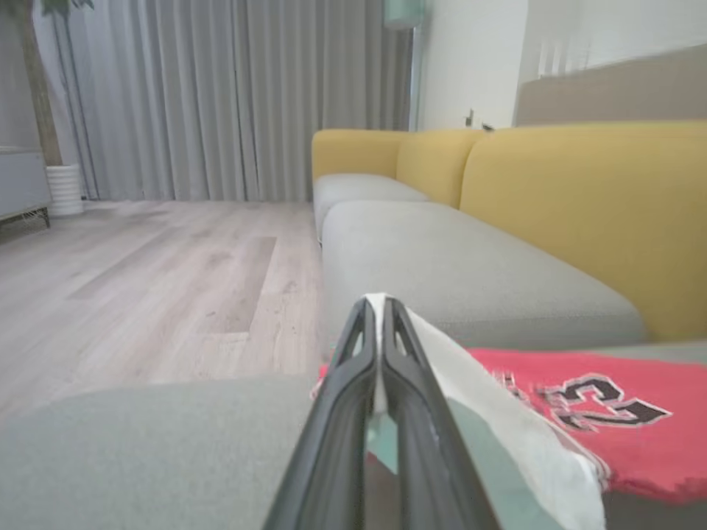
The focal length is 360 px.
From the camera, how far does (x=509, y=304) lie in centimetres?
59.5

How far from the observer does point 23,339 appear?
110.6 centimetres

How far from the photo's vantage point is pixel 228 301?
1381 mm

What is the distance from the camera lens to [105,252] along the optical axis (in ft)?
6.211

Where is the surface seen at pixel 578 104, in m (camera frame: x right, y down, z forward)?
(0.831, -0.597, 1.285)

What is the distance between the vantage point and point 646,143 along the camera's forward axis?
70.6cm

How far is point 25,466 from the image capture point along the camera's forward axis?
10.56 inches

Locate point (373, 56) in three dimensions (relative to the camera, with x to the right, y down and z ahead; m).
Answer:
(0.183, -1.855, 3.247)

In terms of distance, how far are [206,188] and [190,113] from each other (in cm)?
62.9

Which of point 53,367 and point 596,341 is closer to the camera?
point 596,341

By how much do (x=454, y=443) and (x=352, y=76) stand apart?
3639mm

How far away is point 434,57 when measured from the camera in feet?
8.942

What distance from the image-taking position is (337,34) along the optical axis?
3.161 m

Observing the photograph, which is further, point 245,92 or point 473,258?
point 245,92

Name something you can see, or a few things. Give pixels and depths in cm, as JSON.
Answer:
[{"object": "mustard-yellow backrest", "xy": [643, 221], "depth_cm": 68.7}, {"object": "pale wood-plank floor", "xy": [90, 295], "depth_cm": 141.0}, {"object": "white ribbed pot", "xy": [64, 189], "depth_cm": 255.7}]

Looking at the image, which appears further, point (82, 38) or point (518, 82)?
point (82, 38)

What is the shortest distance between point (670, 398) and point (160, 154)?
3.723 meters

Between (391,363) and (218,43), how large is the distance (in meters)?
3.691
